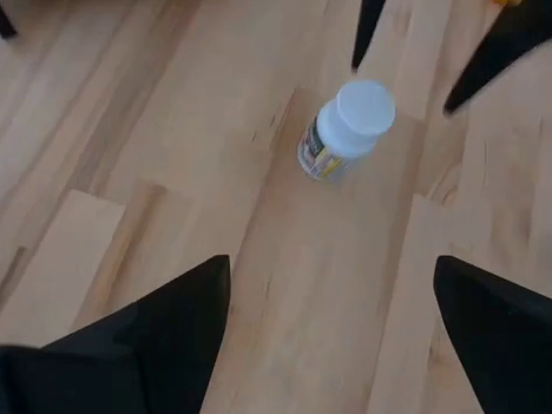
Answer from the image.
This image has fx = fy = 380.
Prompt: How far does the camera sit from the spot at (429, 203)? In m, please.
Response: 0.36 metres.

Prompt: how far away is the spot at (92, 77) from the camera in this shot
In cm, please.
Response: 32 centimetres.

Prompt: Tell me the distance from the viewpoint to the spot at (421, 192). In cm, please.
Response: 36 centimetres.

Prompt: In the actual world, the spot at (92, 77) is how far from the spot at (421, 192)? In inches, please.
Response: 12 inches.

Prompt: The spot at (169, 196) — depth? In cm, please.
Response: 31 centimetres.

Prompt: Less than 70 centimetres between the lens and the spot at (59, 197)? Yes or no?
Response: Yes.

